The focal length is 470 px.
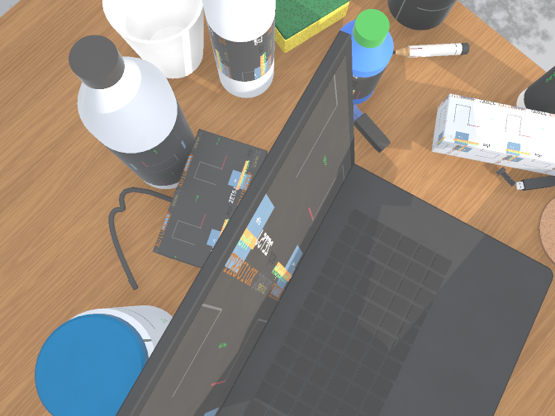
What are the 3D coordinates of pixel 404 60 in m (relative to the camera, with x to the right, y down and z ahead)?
(0.141, -0.164, 0.524)

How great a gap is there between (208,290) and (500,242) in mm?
341

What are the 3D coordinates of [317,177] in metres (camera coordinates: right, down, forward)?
(0.032, -0.024, 0.372)

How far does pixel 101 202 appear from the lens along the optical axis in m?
0.49

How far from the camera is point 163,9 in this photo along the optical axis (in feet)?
1.63

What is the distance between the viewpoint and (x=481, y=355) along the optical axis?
45.6 cm

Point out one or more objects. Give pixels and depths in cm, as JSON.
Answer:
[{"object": "plug", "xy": [538, 182], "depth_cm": 49.3}]

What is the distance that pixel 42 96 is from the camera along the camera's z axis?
509mm

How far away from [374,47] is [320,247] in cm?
19.5

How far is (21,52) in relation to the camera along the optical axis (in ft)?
1.70

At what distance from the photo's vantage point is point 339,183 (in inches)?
18.14

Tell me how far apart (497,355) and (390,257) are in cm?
13.8

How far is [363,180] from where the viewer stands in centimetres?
48.6

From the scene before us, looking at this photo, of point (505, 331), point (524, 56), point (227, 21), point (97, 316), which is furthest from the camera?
point (524, 56)

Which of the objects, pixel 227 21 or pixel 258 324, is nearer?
pixel 227 21

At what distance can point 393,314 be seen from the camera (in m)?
0.46

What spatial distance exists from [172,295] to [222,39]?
0.813 feet

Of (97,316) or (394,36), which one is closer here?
(97,316)
